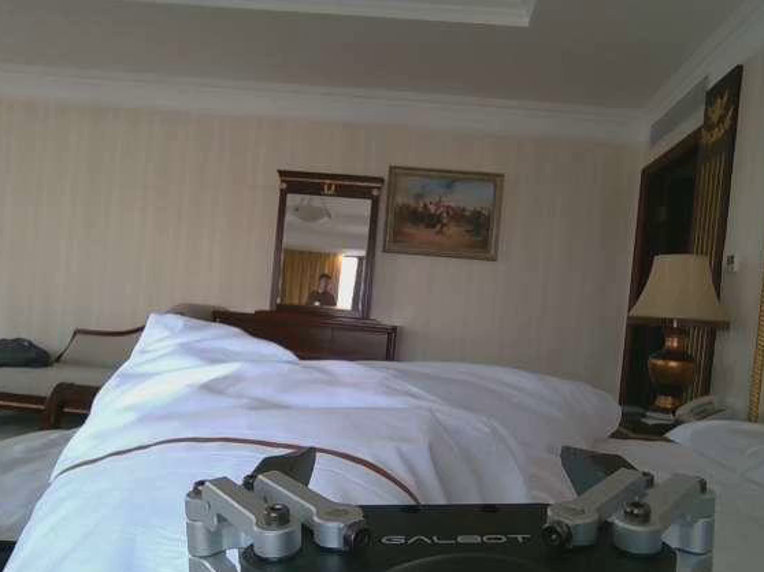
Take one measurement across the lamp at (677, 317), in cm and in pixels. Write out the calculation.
True span ≈ 55.2 cm
Endpoints: (661, 254), (692, 375)
Apparent span = √((692 - 661)² + (375 - 254)²) = 125 px
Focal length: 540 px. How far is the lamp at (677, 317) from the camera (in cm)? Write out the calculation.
Depth = focal length · true span / apparent span = 540 · 55.2 / 125 = 238.5 cm
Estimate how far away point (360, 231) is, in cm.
370.0
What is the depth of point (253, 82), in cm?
370.0
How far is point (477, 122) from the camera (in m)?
3.688
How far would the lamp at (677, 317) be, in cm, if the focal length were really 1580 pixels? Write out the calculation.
Depth = focal length · true span / apparent span = 1580 · 55.2 / 125 = 697.7 cm
